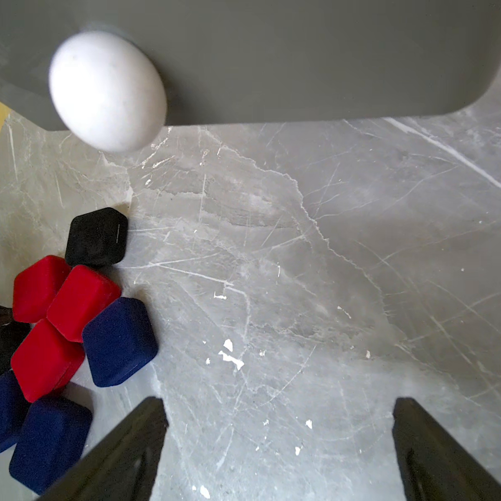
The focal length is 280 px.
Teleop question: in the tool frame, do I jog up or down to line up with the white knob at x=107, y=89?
up
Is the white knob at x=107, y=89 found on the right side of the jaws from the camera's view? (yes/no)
no
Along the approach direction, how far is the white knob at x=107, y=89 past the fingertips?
18 mm
